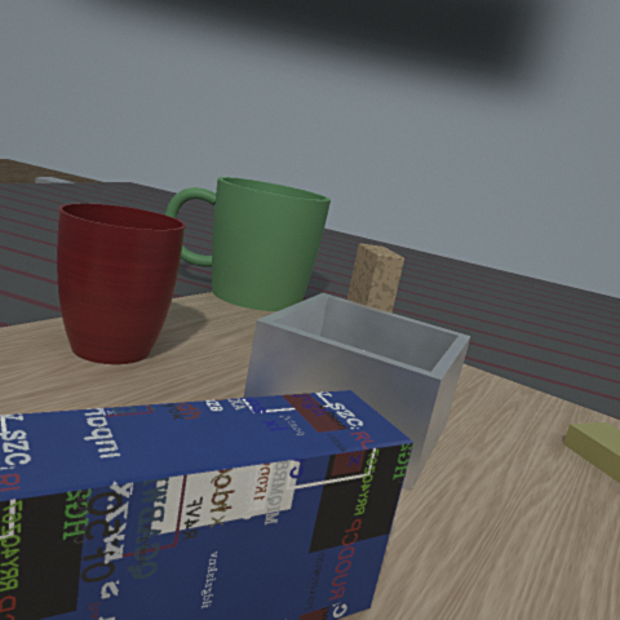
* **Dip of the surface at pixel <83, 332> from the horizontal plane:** 75 degrees
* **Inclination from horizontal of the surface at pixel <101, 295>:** 84 degrees
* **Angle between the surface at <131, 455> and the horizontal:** 0 degrees
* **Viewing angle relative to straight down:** 74 degrees
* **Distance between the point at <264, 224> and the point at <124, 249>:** 17cm
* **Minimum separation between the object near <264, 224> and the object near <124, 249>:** 11cm
